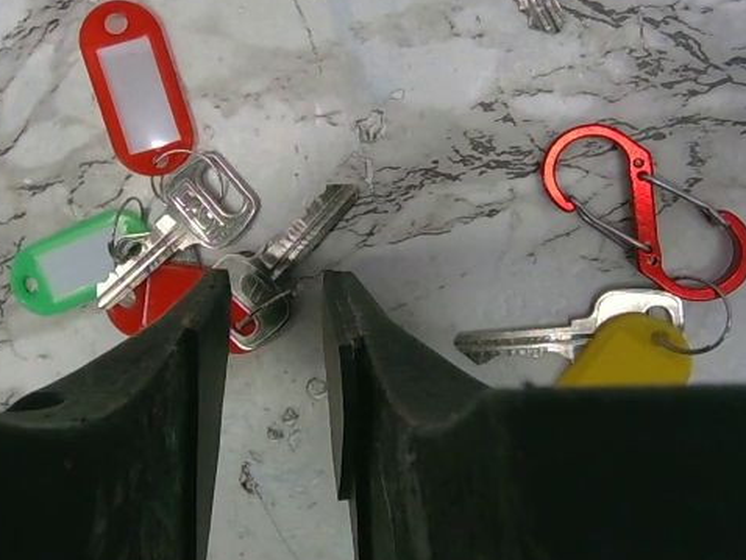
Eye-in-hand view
> If a vertical crop line were drawn between the red clip and the red tag at (134, 85), which side, left or right, should you keep to retain the red clip?
right
> Measuring horizontal pixel position from the image's left edge, is the green tag at (66, 270) farther from that edge than the red clip?
no
> If grasping right here misses the green tag at (66, 270), was the gripper too far to the right or left in the camera view?
right
> Is the red tag at (134, 85) most distant from the right or left edge of the photo?
right
> Turn the image a quarter turn anticlockwise: which of the yellow-tagged key at (614, 351) or the red tag at (134, 85) is then nearer the right-hand edge?
the yellow-tagged key
